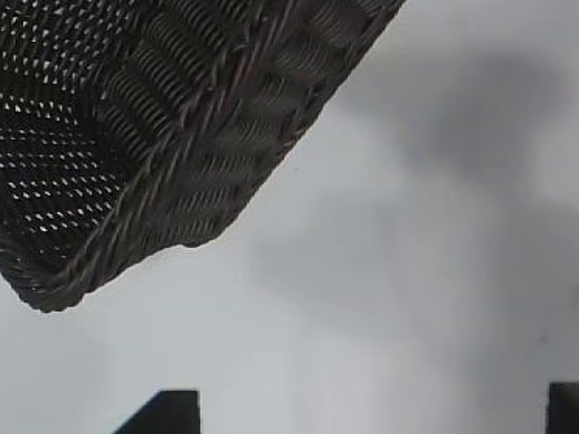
**Which of the point at (318, 361) and the basket at (168, 72) is at the greater distance from the camera? Format: JSON**
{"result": "basket at (168, 72)"}

**Which of the point at (488, 341) and the point at (201, 267) is at the greater distance from the camera? Format: JSON**
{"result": "point at (201, 267)"}

**Which of the point at (551, 219) and the point at (104, 185) is at the greater distance from the camera? Format: JSON**
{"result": "point at (104, 185)"}

**Can you estimate how far the point at (488, 341) is from the basket at (168, 72) (meters)? Format: JSON**
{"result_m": 0.223}

**what's the real distance the point at (201, 267) to the point at (455, 217)
Answer in meters. Format: JSON**
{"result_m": 0.140}

**What's the camera depth reading for the point at (455, 217) (meters)? Format: JSON**
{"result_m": 0.342}

**Estimate the distance from the camera to the point at (367, 292). Answer in meters. Format: JSON**
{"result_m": 0.358}

